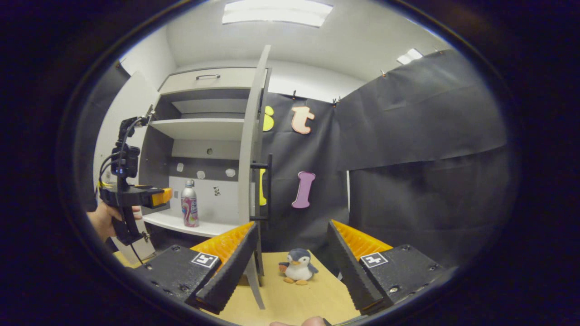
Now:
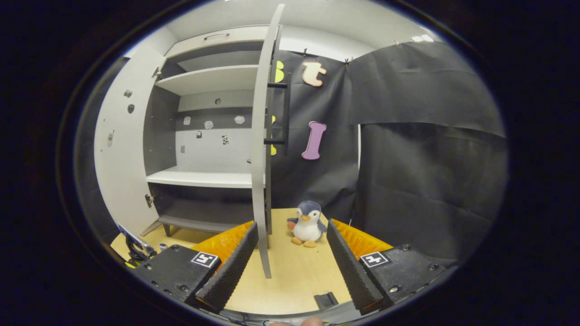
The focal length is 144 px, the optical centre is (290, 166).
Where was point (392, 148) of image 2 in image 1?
[380, 191]
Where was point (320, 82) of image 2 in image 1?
[308, 129]
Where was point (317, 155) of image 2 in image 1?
[307, 204]
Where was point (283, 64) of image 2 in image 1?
[272, 109]
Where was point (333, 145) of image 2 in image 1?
[322, 192]
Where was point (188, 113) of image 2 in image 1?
[181, 159]
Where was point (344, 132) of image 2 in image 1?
[333, 179]
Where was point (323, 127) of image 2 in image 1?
[312, 176]
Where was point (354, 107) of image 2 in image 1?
[342, 152]
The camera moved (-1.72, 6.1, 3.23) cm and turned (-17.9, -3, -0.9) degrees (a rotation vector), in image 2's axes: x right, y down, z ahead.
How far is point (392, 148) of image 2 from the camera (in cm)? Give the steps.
Same point in image 1: (380, 191)
Lens distortion: too large to triangulate
Depth ≈ 62.8 cm
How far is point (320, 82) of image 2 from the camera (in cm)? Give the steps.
Same point in image 1: (308, 129)
Lens distortion: too large to triangulate
Depth ≈ 83.6 cm
